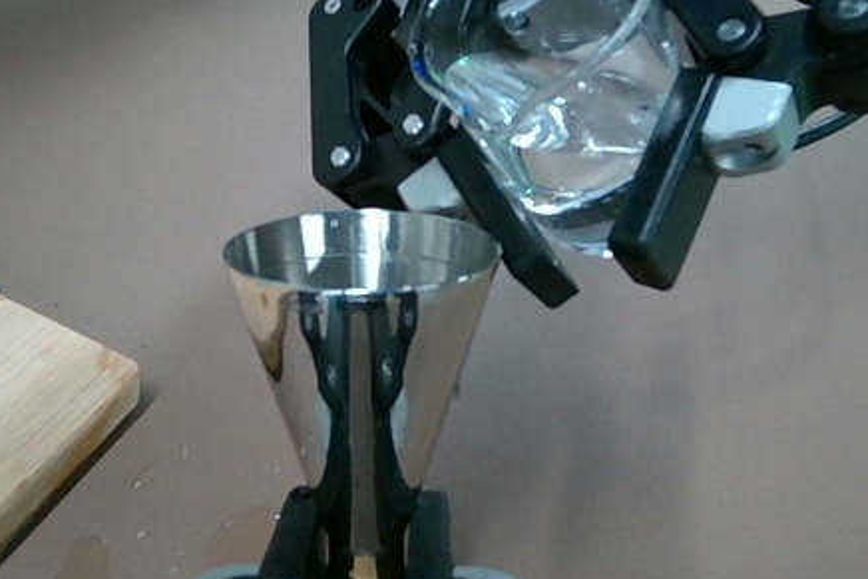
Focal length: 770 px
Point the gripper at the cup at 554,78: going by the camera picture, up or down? It's up.
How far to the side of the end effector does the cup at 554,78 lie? 4.2 centimeters right.
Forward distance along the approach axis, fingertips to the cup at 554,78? About 1.9 centimeters, forward only.
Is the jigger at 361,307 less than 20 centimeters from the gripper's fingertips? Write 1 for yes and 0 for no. 1
